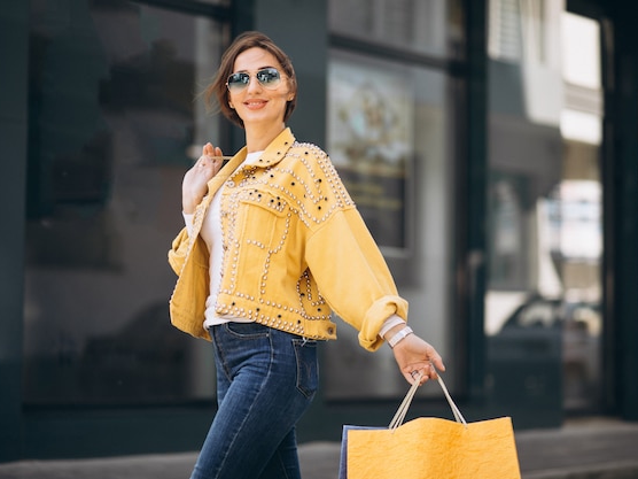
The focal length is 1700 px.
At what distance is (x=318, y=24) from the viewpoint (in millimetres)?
13783

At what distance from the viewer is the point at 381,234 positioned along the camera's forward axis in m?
15.2

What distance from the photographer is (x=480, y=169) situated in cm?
1623

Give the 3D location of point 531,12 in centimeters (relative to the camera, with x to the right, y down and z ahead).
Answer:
(217, -232, 1730)

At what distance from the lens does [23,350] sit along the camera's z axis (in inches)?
438

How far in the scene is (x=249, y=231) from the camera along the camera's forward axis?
460 cm

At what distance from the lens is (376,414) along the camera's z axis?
584 inches

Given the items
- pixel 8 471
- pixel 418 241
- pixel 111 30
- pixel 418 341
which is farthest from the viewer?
pixel 418 241

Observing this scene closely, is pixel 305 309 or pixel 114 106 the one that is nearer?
pixel 305 309

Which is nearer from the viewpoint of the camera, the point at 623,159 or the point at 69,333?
the point at 69,333

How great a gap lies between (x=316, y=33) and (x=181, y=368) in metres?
3.00

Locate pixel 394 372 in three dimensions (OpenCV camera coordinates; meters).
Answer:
(0.68, 1.20, 15.28)

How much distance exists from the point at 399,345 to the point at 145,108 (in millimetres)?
8380

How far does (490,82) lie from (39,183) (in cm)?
620

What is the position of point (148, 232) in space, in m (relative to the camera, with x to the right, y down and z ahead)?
(-1.24, -0.05, 12.39)

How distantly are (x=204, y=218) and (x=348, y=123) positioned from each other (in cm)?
986

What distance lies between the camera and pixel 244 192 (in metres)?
4.71

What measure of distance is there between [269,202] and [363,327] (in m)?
0.51

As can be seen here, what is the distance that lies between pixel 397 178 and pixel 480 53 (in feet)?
5.61

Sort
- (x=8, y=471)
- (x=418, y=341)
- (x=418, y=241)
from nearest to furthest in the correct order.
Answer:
(x=418, y=341), (x=8, y=471), (x=418, y=241)

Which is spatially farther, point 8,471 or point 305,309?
point 8,471

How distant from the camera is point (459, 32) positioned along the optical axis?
16400 millimetres

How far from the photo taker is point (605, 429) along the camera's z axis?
58.0ft
